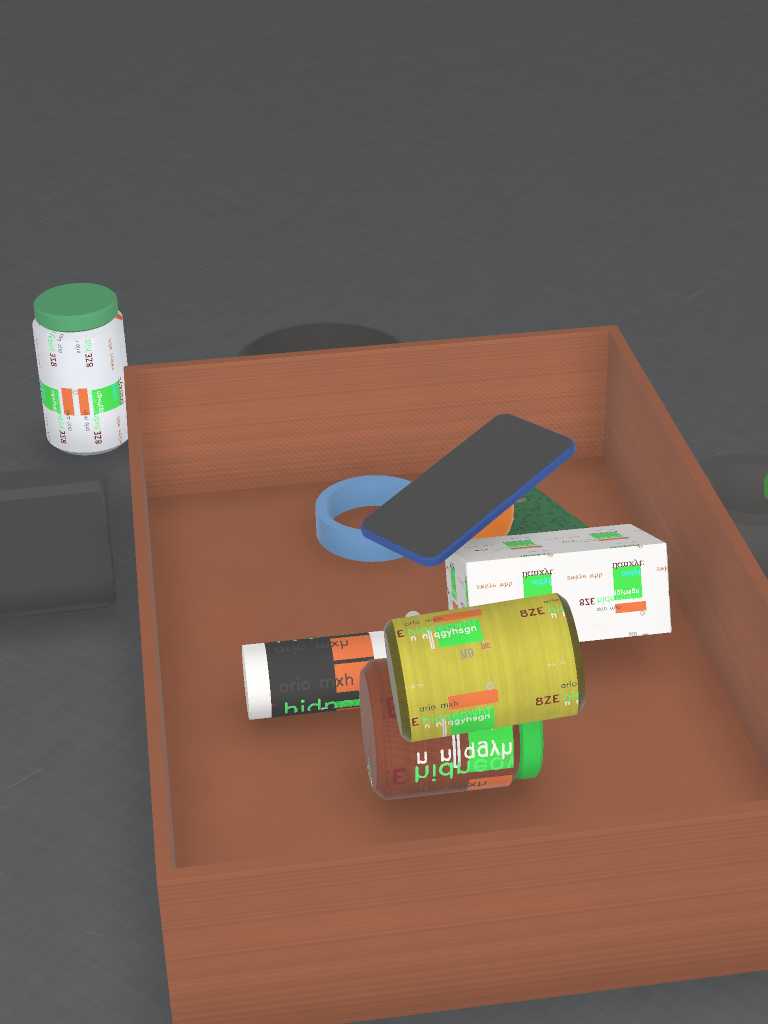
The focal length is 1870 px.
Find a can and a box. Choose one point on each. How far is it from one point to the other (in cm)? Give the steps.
Can: pixel (484, 667), depth ≈ 108.3 cm
Box: pixel (576, 567), depth ≈ 127.1 cm
Difference in the image plane ≈ 9.0 cm
Depth difference = 127.1 − 108.3 = 18.8 cm
Total distance = √(difference in the image plane² + depth difference²) = √(9.0² + 18.8²) = 20.8 cm
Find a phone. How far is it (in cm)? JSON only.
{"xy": [467, 489], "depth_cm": 133.7}
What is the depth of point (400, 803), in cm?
119.5
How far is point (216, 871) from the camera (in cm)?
97.2
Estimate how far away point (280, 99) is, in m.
2.381
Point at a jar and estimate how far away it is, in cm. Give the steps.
Pixel: (81, 367)
Edge pixels: (73, 283), (91, 454)
Size in pixels = √((91 − 73)² + (454 − 283)²) = 172 px
Real size ≈ 14.5 cm
Depth = focal length × real size ÷ size in pixels = 1870 × 14.5 ÷ 172 = 157.6 cm
